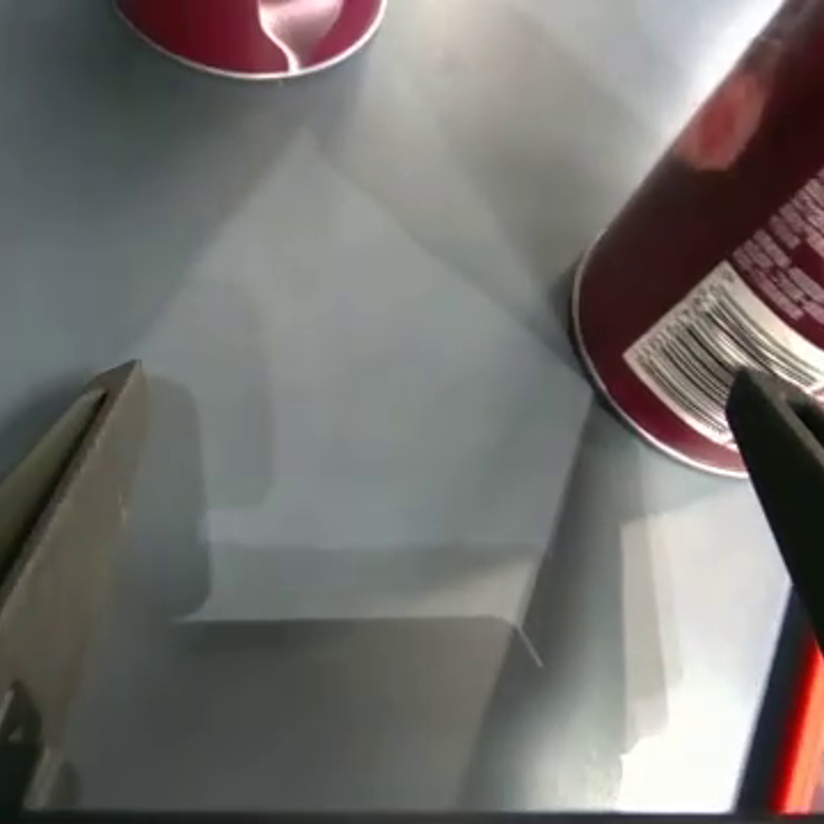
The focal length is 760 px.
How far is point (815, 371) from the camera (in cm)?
11.9
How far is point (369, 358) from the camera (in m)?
0.154
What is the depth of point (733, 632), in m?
0.143
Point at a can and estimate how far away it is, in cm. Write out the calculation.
Location: (239, 37)
Endpoints: (147, 40), (369, 40)
Size in pixels = 369 - 147 = 222 px
Real size ~ 5.2 cm
Distance = focal length * real size / size in pixels = 760 * 5.2 / 222 = 17.8 cm
